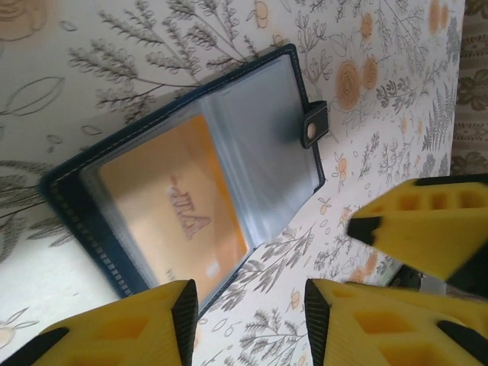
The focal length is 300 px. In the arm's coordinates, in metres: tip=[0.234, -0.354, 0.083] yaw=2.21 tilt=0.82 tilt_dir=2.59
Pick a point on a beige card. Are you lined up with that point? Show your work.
Beige card: at (166, 186)
Going straight down, the gripper lands at: (165, 247)
Gap right in the image ≈ 0.002 m
Gap up in the image ≈ 0.027 m
Image right, in the arm's axes = (cos(yaw), sin(yaw)) = (cos(2.21), sin(2.21)) = (-0.597, 0.803)
Image up, in the arm's axes = (-sin(yaw), cos(yaw)) = (-0.803, -0.597)
Move = gap right × image right + gap up × image up = 0.002 × (-0.597, 0.803) + 0.027 × (-0.803, -0.597) = (-0.023, -0.015) m
Goal = tip + move = (0.234, -0.354) + (-0.023, -0.015) = (0.211, -0.369) m
Distance to move = √((-0.023)² + (-0.015)²) = 0.027 m
Lined up (within 0.02 m)? 0.027 ≥ 0.02, so no
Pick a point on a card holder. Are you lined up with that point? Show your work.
Card holder: at (253, 110)
Going straight down, the gripper lands at: (165, 247)
Gap right in the image ≈ 0.058 m
Gap up in the image ≈ 0.061 m
Image right, in the arm's axes = (cos(yaw), sin(yaw)) = (cos(2.21), sin(2.21)) = (-0.597, 0.803)
Image up, in the arm's axes = (-sin(yaw), cos(yaw)) = (-0.803, -0.597)
Move = gap right × image right + gap up × image up = 0.058 × (-0.597, 0.803) + 0.061 × (-0.803, -0.597) = (-0.084, 0.010) m
Goal = tip + move = (0.234, -0.354) + (-0.084, 0.010) = (0.150, -0.344) m
Distance to move = √((-0.084)² + 0.010²) = 0.085 m
Lined up (within 0.02 m)? 0.085 ≥ 0.02, so no
